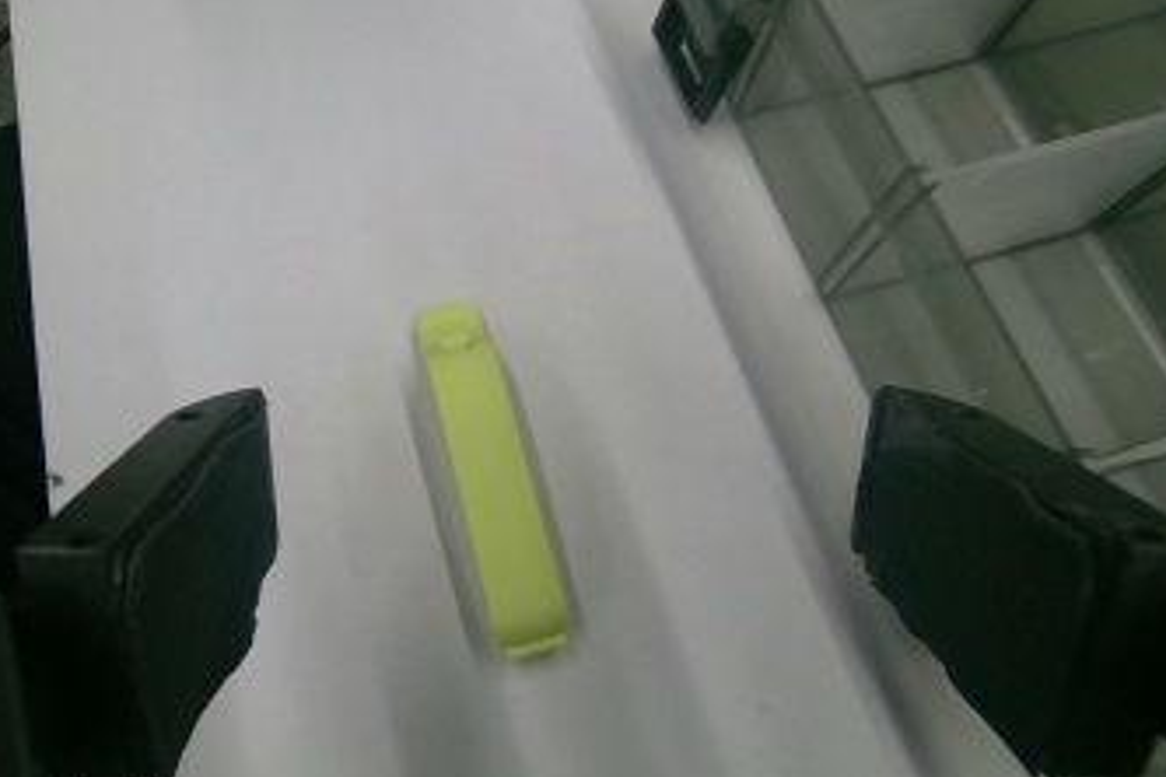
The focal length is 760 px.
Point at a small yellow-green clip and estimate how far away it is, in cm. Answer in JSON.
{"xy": [526, 596], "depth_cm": 13.1}
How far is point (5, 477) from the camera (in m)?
0.244
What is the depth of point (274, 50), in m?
0.180
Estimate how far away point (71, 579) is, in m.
0.061
